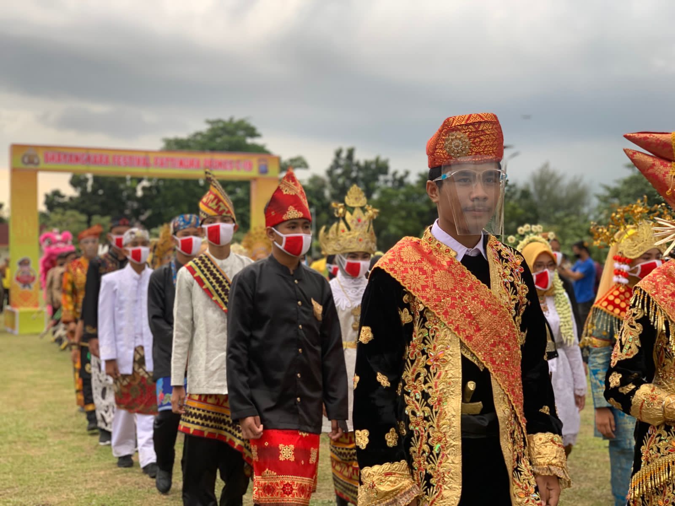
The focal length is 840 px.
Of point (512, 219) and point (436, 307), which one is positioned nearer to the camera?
point (436, 307)

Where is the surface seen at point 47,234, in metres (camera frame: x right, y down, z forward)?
(-8.38, -0.54, 24.39)

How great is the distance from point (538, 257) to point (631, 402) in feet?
11.6

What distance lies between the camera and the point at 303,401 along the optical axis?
16.5ft

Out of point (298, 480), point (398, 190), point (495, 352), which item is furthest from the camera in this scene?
point (398, 190)

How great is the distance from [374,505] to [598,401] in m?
2.94

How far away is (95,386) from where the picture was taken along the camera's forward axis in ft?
30.6

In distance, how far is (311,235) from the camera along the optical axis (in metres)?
5.41

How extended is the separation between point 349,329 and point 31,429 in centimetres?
530

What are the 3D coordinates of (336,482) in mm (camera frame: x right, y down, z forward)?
(-8, 1753, 6445)

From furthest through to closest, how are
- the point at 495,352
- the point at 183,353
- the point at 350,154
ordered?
the point at 350,154 → the point at 183,353 → the point at 495,352

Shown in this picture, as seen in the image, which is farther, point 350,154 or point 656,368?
point 350,154

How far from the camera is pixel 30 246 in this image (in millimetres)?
26125

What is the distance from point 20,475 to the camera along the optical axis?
7887mm

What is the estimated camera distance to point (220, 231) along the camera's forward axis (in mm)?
6230

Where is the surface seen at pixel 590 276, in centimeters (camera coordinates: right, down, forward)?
(471, 44, 1567)

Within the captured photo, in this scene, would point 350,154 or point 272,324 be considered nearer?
point 272,324

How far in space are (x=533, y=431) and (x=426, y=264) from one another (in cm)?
73

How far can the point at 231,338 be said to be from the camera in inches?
197

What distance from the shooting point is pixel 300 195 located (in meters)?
5.46

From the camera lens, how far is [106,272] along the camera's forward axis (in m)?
9.15

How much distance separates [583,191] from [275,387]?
235 ft

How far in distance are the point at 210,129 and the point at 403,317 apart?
2493 inches
